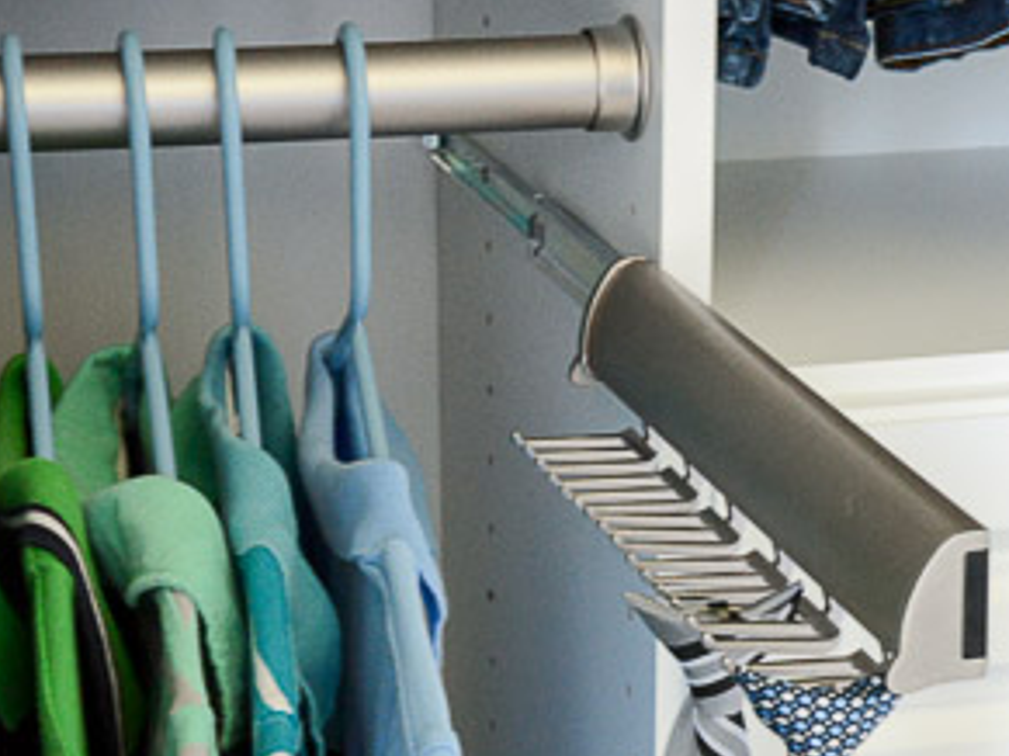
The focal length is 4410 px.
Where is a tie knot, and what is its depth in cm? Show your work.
Pixel: (816, 723)
Edge pixels: (754, 705), (868, 733)
Apparent size = sqrt((868 - 754)^2 + (733 - 705)^2) = 117 px
Actual size: about 3.6 cm
Depth = focal length * actual size / apparent size = 4410 * 3.6 / 117 = 135.7 cm
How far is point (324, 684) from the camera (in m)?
1.561
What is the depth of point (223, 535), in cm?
150.5
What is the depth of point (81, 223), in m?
1.864
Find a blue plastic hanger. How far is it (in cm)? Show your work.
Pixel: (147, 261)
Edge pixels: (130, 32), (161, 473)
Apparent size = sqrt((161 - 130)^2 + (473 - 32)^2) = 442 px
Actual size: about 15.2 cm
Depth = focal length * actual size / apparent size = 4410 * 15.2 / 442 = 151.7 cm
